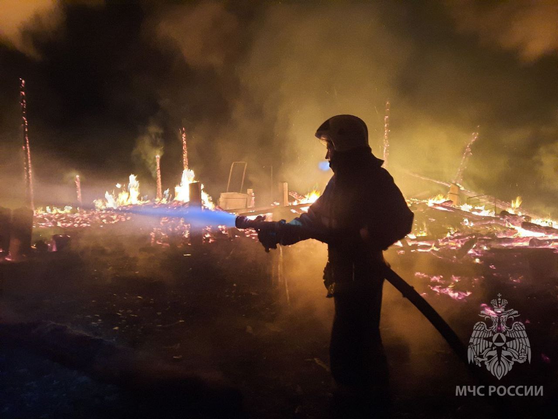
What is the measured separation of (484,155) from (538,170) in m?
2.73

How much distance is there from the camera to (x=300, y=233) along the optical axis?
273 centimetres

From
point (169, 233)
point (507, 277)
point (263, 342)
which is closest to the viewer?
point (263, 342)

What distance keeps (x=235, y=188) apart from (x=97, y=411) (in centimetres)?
1746

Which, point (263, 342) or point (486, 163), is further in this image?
point (486, 163)

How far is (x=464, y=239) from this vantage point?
8461 millimetres

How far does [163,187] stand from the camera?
2161 cm

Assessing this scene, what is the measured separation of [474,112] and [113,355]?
20.4m

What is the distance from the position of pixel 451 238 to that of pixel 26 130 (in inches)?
853

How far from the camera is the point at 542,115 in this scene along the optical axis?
16891mm

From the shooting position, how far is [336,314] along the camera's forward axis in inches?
104

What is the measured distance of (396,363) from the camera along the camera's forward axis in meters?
3.94

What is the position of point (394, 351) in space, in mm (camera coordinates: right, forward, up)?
(1527, 4199, -1880)

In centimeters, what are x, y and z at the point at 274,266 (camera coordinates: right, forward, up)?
(-9, 718, -128)

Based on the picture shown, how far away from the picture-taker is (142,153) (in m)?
21.1

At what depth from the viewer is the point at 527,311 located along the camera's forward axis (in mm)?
5285

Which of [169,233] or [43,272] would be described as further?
[169,233]

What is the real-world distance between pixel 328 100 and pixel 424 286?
13954 millimetres

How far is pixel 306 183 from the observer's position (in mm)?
19188

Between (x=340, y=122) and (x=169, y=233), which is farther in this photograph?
(x=169, y=233)

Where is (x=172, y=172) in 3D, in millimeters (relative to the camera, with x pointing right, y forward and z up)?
(-7205, 21516, 2530)

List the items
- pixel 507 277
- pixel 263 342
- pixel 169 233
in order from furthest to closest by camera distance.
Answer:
1. pixel 169 233
2. pixel 507 277
3. pixel 263 342

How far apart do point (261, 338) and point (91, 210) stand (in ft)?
44.7
